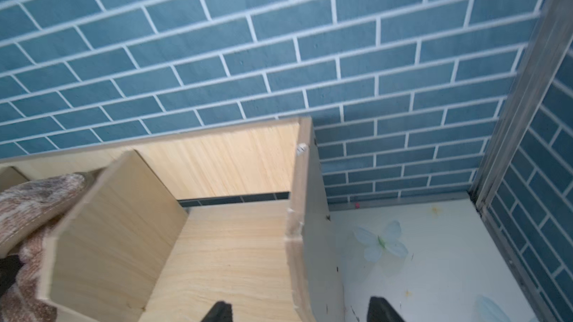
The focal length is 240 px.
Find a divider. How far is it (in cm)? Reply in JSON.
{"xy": [110, 243], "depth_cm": 22.5}
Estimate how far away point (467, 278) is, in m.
0.44
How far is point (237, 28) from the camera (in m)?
0.37
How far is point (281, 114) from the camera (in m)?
0.47
